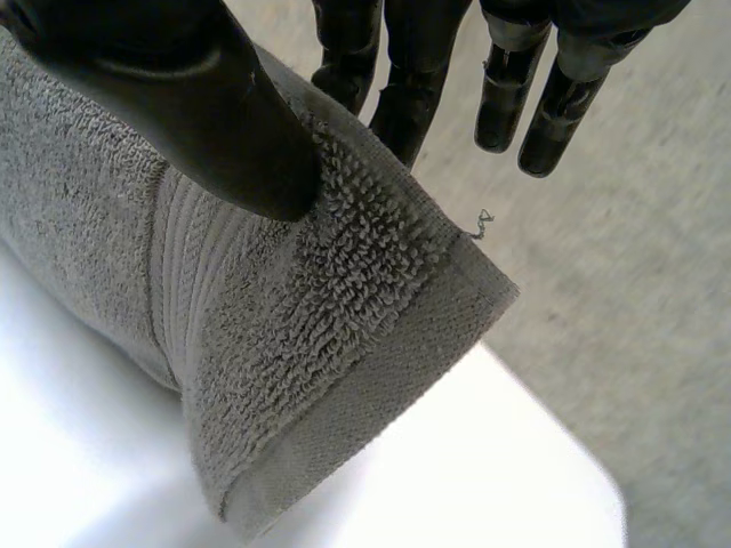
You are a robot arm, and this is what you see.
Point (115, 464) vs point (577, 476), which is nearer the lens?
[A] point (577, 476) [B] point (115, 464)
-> B
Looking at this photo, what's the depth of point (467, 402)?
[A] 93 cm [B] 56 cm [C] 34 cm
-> B
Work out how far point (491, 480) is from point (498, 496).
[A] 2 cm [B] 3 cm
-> A
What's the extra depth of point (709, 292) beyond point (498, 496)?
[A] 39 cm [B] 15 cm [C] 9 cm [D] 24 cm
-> C
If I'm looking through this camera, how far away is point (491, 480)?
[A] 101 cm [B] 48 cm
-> B
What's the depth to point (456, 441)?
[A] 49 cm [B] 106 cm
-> A
